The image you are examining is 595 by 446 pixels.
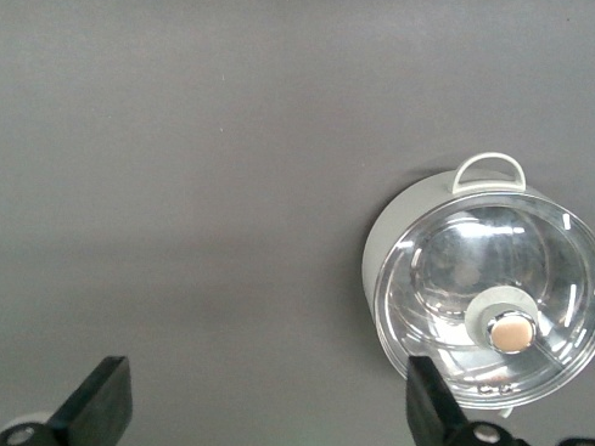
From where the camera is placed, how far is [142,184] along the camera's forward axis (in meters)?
0.604

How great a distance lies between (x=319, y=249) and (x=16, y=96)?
1.419 ft

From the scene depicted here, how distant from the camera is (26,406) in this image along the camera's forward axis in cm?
70.0

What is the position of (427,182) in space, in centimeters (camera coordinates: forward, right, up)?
(53.9, 14.9, 4.6)

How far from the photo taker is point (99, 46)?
56.2 centimetres

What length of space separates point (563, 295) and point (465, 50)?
30.6 cm

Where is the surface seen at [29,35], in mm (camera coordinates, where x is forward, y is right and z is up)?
(562, -329, 231)

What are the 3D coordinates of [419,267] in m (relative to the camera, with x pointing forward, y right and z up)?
(0.583, 0.149, -0.055)

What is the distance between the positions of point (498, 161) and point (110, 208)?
492 mm

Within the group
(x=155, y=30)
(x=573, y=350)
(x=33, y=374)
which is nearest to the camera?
(x=573, y=350)

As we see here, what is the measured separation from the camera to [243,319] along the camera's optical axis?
64.6cm

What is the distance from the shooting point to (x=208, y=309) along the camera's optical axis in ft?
2.116

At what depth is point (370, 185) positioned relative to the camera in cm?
59.0

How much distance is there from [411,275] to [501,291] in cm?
14.3

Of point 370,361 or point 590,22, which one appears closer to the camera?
point 590,22

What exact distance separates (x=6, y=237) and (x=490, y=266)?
2.082 ft

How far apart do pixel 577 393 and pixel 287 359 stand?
1.306ft

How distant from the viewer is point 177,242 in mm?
622

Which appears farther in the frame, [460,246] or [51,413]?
[51,413]

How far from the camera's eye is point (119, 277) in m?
0.639

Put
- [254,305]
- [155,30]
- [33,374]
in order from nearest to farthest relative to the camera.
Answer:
[155,30]
[254,305]
[33,374]

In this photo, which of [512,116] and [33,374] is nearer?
[512,116]

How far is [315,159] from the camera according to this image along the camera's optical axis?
585 mm
